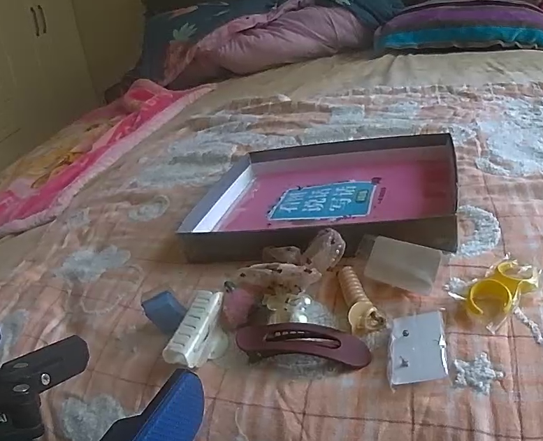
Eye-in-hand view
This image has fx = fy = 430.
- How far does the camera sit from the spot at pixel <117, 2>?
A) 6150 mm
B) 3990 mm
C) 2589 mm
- C
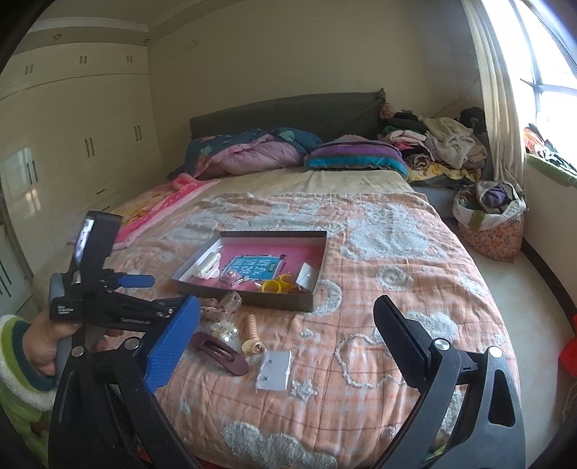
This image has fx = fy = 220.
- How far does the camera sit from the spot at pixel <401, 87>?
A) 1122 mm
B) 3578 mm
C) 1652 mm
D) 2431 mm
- C
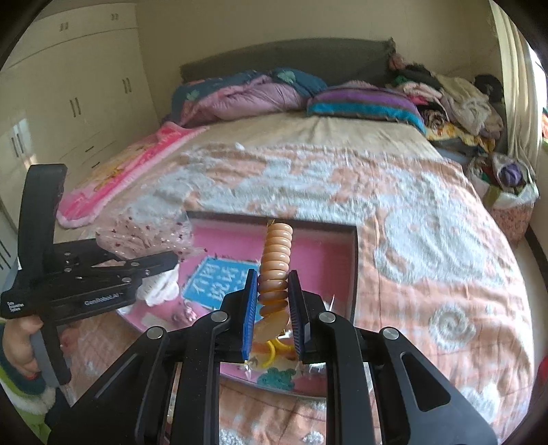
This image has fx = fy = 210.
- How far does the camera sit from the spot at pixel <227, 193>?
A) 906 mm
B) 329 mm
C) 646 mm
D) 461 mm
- D
